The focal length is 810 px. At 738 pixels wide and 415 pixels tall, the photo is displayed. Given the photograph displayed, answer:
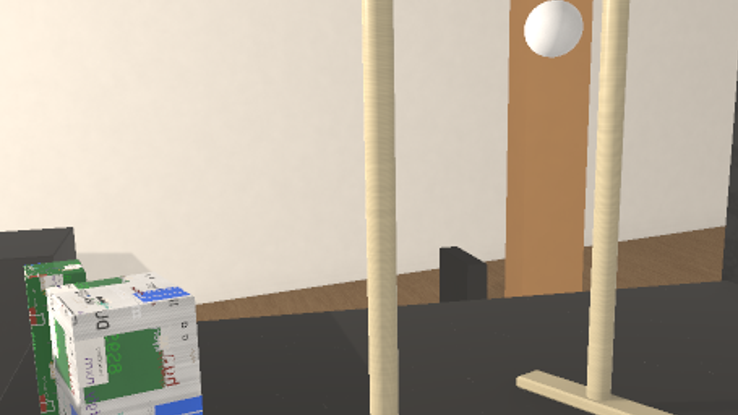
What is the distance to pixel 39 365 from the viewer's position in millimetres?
497

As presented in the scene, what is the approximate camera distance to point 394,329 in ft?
1.879

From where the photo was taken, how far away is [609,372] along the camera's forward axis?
2.462 feet

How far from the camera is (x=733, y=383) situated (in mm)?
827

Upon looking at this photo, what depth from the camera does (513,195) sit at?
2054 millimetres

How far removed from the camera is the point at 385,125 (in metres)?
0.546
